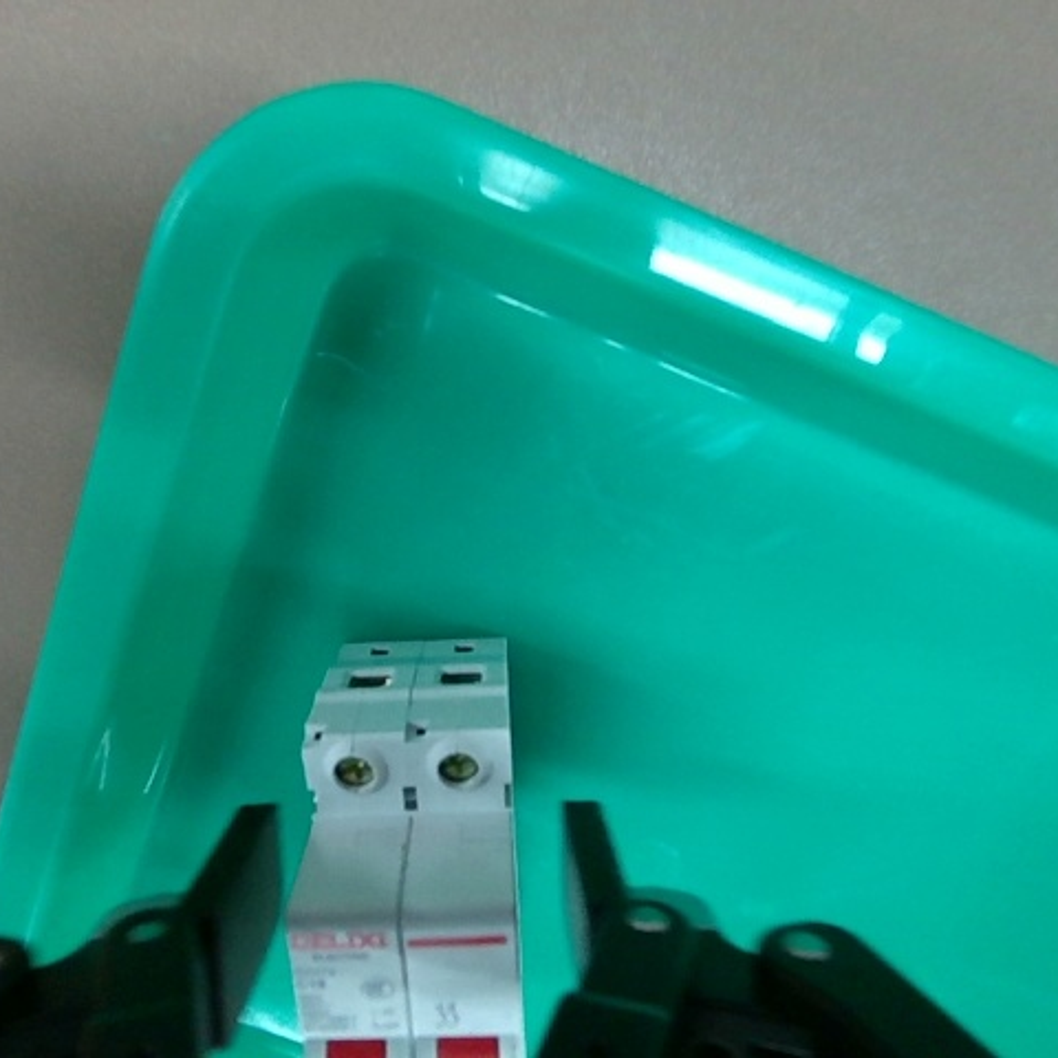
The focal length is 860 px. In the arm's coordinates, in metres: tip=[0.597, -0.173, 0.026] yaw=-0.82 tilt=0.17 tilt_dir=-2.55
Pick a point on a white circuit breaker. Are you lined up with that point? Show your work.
White circuit breaker: pixel (413, 849)
Where the gripper would land: (418, 843)
Offset right in the picture ≈ 0.001 m
Offset up in the picture ≈ 0.016 m
Picture right, in the arm's axes = (cos(yaw), sin(yaw)) = (cos(-0.82), sin(-0.82)) = (0.682, -0.731)
Picture up, in the arm's axes = (-sin(yaw), cos(yaw)) = (0.731, 0.682)
Move = offset right * picture right + offset up * picture up = 0.001 * (0.682, -0.731) + 0.016 * (0.731, 0.682) = (0.012, 0.010) m
Goal = tip + move = (0.597, -0.173) + (0.012, 0.010) = (0.609, -0.163) m
Distance to move = sqrt(0.012^2 + 0.010^2) = 0.016 m
Lined up (within 0.02 m)? 0.016 < 0.02, so yes
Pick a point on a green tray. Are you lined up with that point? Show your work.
Green tray: pixel (316, 190)
Where the gripper would land: (418, 843)
Offset right in the picture ≈ -0.013 m
Offset up in the picture ≈ 0.118 m
Picture right, in the arm's axes = (cos(yaw), sin(yaw)) = (cos(-0.82), sin(-0.82)) = (0.682, -0.731)
Picture up, in the arm's axes = (-sin(yaw), cos(yaw)) = (0.731, 0.682)
Move = offset right * picture right + offset up * picture up = -0.013 * (0.682, -0.731) + 0.118 * (0.731, 0.682) = (0.077, 0.090) m
Goal = tip + move = (0.597, -0.173) + (0.077, 0.090) = (0.674, -0.083) m
Distance to move = sqrt(0.077^2 + 0.090^2) = 0.118 m
Lined up (within 0.02 m)? 0.118 >= 0.02, so no
